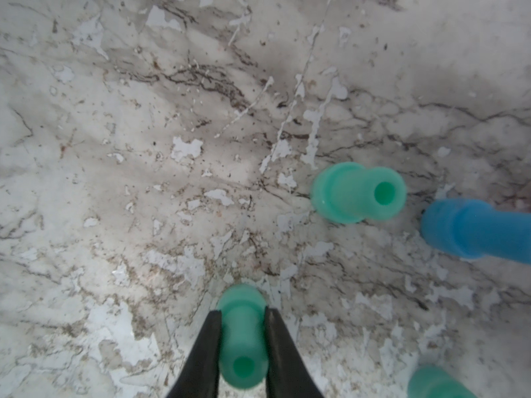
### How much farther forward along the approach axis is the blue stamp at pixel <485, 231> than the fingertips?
About 15 millimeters.

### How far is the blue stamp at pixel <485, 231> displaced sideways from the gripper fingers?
102 millimeters to the right.

